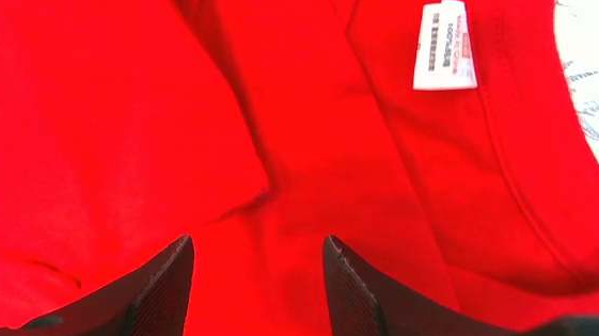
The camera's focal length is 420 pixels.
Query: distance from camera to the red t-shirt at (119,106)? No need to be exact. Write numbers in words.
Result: one hundred ninety-six millimetres
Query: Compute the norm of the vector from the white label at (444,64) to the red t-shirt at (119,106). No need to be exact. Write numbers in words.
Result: one hundred forty millimetres
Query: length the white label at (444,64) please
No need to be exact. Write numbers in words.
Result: twenty-eight millimetres
